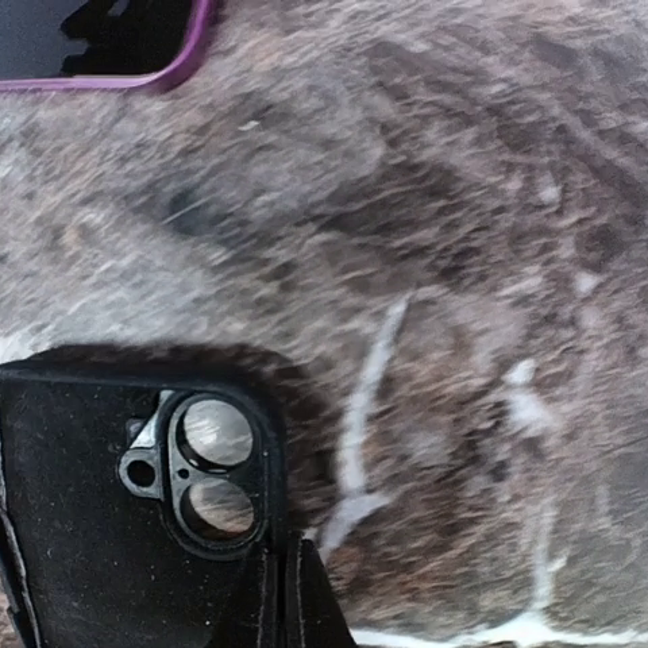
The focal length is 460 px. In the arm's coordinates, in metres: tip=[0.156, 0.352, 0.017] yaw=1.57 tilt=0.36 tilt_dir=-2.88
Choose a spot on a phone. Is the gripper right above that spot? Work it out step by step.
Phone: at (16, 43)
Going straight down, the gripper lands at: (281, 560)
Gap right in the picture ≈ -0.063 m
Gap up in the picture ≈ 0.120 m
Picture right, in the arm's axes = (cos(yaw), sin(yaw)) = (cos(1.57), sin(1.57)) = (0.001, 1.000)
Picture up, in the arm's axes = (-sin(yaw), cos(yaw)) = (-1.000, 0.001)
Move = gap right * picture right + gap up * picture up = -0.063 * (0.001, 1.000) + 0.120 * (-1.000, 0.001) = (-0.120, -0.063) m
New position = tip + move = (0.156, 0.352) + (-0.120, -0.063) = (0.036, 0.289) m
Length of the move = sqrt((-0.120)^2 + (-0.063)^2) = 0.136 m
Lined up (within 0.02 m)? 0.136 >= 0.02, so no
